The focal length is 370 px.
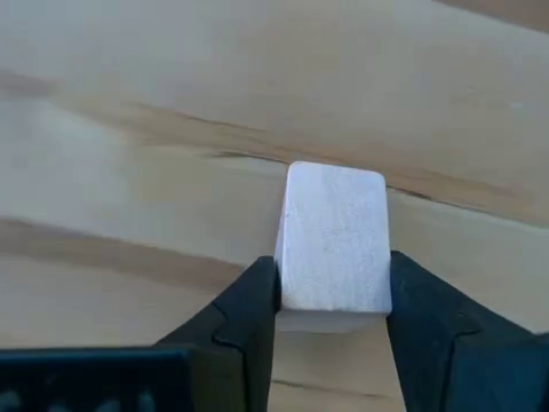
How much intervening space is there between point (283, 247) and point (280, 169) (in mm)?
23

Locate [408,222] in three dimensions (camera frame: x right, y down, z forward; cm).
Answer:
(4.2, 0.5, 11.3)

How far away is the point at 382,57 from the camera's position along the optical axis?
0.098 meters

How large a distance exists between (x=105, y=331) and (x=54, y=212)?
44mm

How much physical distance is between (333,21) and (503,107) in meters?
0.054

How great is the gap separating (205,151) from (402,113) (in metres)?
0.057

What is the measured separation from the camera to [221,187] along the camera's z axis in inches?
4.35

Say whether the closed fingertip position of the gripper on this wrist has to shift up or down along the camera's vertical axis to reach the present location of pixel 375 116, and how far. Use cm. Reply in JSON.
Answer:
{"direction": "up", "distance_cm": 4.4}

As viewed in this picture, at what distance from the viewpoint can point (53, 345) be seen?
13.1 cm

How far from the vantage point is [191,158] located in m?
0.108

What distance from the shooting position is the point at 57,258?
119 millimetres

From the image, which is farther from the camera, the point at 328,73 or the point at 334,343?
the point at 334,343

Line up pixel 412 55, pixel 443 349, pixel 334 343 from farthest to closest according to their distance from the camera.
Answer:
pixel 334 343 > pixel 412 55 > pixel 443 349

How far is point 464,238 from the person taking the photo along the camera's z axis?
0.115m

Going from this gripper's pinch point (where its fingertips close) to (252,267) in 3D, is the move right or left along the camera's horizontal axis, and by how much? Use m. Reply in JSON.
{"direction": "left", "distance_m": 0.021}

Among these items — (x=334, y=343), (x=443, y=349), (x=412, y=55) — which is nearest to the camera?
(x=443, y=349)

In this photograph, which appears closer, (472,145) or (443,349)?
(443,349)

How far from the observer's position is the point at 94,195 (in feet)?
0.367

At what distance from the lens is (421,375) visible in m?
0.072

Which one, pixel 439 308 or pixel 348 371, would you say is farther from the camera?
pixel 348 371

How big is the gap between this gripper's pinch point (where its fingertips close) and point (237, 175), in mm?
38

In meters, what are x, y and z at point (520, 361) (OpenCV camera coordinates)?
(0.031, 0.019, 0.044)

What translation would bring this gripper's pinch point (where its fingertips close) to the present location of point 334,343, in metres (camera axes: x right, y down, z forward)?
(0.006, 0.030, 0.021)

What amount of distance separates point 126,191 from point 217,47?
0.162ft

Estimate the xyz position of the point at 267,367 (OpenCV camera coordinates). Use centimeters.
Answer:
(-0.2, 4.0, 9.2)

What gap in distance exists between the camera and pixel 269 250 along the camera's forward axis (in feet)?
0.386
